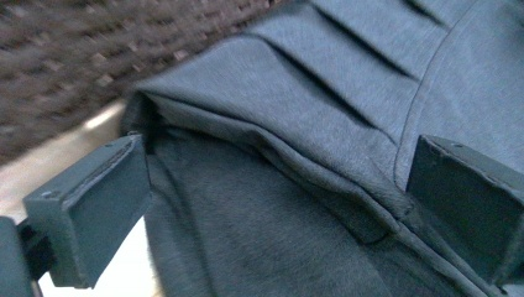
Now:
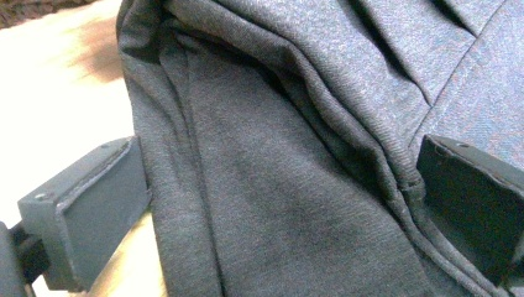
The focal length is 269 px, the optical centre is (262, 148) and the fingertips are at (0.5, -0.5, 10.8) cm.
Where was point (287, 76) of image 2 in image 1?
[262, 148]
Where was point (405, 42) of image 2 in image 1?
[362, 98]
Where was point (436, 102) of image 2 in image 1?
[402, 142]
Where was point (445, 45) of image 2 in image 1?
[396, 93]
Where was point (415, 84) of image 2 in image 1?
[380, 130]
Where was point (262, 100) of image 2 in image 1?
[245, 175]
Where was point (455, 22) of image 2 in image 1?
[400, 72]
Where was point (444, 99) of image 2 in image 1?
[407, 139]
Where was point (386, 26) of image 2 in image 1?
[342, 89]
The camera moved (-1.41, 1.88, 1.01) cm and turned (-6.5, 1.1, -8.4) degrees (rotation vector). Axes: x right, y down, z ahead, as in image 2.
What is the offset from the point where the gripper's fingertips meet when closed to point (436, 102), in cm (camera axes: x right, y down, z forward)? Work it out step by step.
In image 1: (402, 142)
Lens distortion: small
Without the rotation = (402, 142) rotated by (6.5, -1.1, 8.4) degrees = (398, 132)
Disparity in x = 398 - 436 = -38 px
Pixels from centre = 398 - 262 = 136 px
Depth = (focal length * move right - pixels from centre * move ahead) / disparity = (269 * (-1.41) - 136 * 1.01) / (-38) = (-379.29 - 137.36) / (-38) = -516.65 / (-38) = 13.6 cm
Right of the camera = (x - centre x) * depth / focal length = (436 - 262) * 13.6 / 269 = 8.8 cm
Down from the camera = (y - centre y) * depth / focal length = (102 - 148) * 13.6 / 269 = -2.3 cm
From the fingertips = (right, down, depth) - fingertips = (8.8, -2.3, 13.6) - (0.5, -0.5, 10.8) = (8.3, -1.8, 2.8) cm
Between the fingers? no
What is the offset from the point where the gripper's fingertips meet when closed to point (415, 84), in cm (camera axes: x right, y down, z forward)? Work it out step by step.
In image 1: (380, 130)
Lens distortion: small
Without the rotation = (380, 130) rotated by (6.5, -1.1, 8.4) degrees = (379, 117)
Disparity in x = 379 - 415 = -36 px
Pixels from centre = 379 - 262 = 117 px
Depth = (focal length * move right - pixels from centre * move ahead) / disparity = (269 * (-1.41) - 117 * 1.01) / (-36) = (-379.29 - 118.17) / (-36) = -497.46 / (-36) = 13.8 cm
Right of the camera: about 8.0 cm
Down from the camera: about -3.3 cm
From the fingertips = (right, down, depth) - fingertips = (8.0, -3.3, 13.8) - (0.5, -0.5, 10.8) = (7.5, -2.8, 3.0) cm
Between the fingers? no
